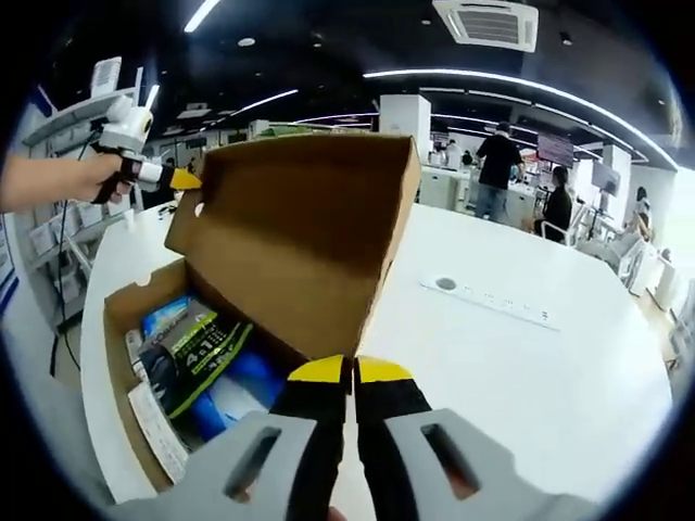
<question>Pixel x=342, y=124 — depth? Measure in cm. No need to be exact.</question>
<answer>563</answer>
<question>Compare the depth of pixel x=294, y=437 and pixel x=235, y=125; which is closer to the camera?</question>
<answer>pixel x=294, y=437</answer>
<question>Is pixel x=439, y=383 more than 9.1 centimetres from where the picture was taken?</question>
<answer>yes</answer>
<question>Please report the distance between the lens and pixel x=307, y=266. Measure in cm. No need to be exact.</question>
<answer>18</answer>
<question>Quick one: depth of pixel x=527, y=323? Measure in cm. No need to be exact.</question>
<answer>28</answer>
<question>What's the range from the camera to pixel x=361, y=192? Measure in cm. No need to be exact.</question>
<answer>17</answer>
